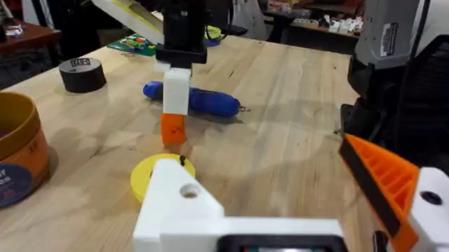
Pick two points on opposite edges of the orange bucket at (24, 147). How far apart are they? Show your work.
True size ≈ 14.1 cm
Opposite edges: (24, 95), (24, 197)
Size in pixels = 197 − 95 = 102 px
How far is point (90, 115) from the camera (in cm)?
49.3
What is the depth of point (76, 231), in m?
0.299
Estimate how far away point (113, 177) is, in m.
0.370
